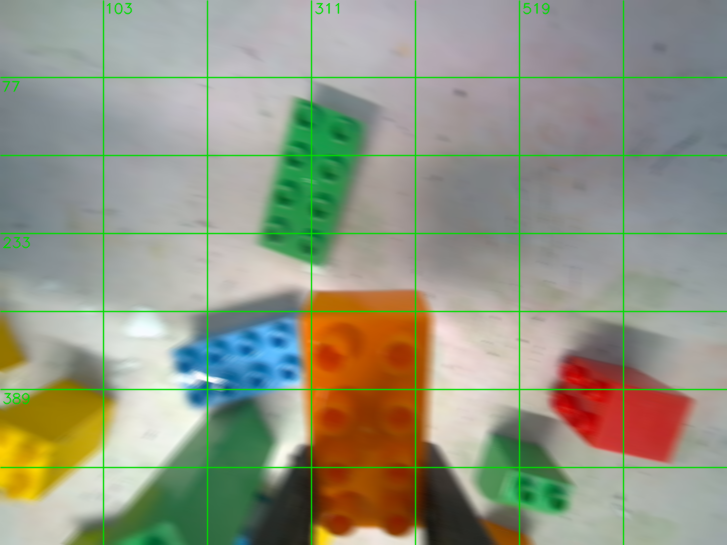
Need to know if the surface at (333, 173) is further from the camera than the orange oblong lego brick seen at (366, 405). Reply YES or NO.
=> YES
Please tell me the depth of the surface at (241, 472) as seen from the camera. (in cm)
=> 14.3
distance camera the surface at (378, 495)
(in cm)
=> 8.2
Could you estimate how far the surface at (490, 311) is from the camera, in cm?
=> 16.9
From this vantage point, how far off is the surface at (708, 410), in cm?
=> 17.4
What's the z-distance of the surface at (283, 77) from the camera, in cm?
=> 15.6
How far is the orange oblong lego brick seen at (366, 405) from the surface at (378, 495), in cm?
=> 2.7
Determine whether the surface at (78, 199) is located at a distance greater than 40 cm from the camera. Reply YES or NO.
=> NO
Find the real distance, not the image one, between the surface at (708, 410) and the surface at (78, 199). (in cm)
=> 36.6
